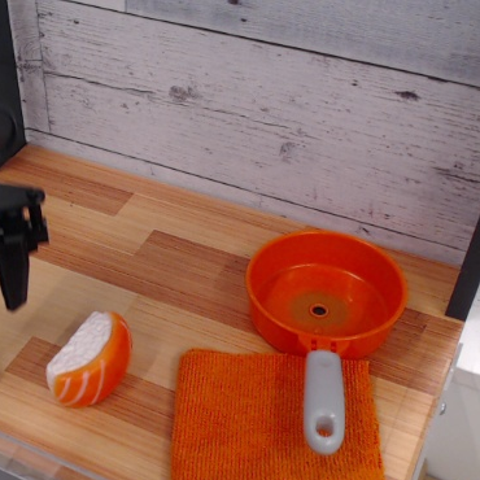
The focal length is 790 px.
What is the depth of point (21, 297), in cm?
41.8
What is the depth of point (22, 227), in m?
0.39
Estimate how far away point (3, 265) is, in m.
0.40
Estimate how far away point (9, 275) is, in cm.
40.5
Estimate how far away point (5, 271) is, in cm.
40.3
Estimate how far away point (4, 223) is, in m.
0.39
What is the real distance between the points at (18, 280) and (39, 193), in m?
0.05
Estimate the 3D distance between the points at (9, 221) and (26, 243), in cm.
1.6
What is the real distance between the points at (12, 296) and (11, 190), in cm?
5.8
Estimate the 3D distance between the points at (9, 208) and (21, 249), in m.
0.02
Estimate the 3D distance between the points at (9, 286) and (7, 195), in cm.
4.9
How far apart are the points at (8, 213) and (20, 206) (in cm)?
1.5
